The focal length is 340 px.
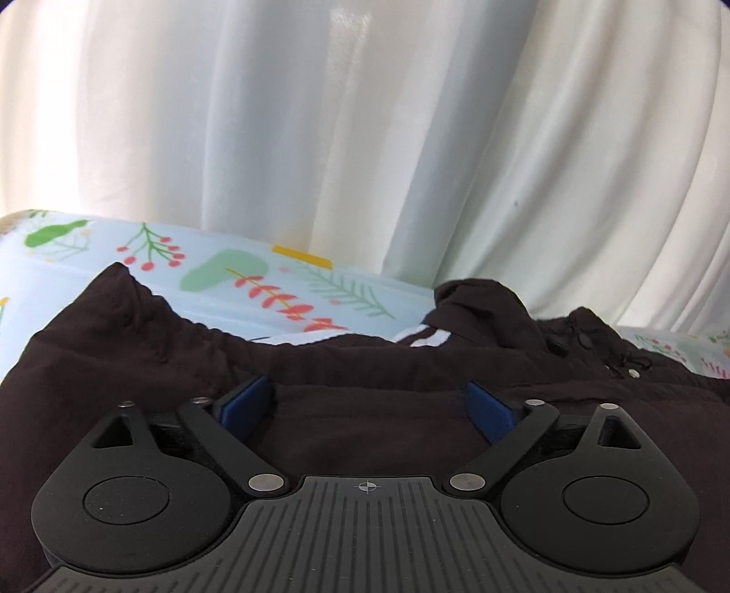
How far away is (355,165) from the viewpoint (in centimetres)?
34.7

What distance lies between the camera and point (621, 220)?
0.38m

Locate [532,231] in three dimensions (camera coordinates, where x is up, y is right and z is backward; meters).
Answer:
(0.086, 0.218, -0.400)

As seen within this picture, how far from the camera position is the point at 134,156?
0.31 m

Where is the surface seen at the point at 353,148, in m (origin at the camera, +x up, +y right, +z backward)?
(0.159, -0.012, -0.337)

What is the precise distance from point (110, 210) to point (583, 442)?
487 mm

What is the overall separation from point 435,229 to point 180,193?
0.996 feet

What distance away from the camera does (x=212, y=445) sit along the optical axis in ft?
0.24

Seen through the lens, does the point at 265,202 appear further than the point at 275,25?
Yes

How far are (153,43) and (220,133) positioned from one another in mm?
150

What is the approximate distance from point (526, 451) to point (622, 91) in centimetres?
46.4

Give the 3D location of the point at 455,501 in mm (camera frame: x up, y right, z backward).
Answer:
(-39, 17, -54)

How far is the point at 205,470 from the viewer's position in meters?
0.06

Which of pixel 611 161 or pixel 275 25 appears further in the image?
pixel 611 161

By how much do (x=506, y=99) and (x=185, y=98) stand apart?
352 millimetres

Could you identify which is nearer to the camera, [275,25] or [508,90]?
[275,25]

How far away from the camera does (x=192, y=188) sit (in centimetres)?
33.5

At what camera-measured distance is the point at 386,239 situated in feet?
1.28

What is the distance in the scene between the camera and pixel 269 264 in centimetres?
28.7

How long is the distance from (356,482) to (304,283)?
0.733ft

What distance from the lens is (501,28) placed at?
248 millimetres
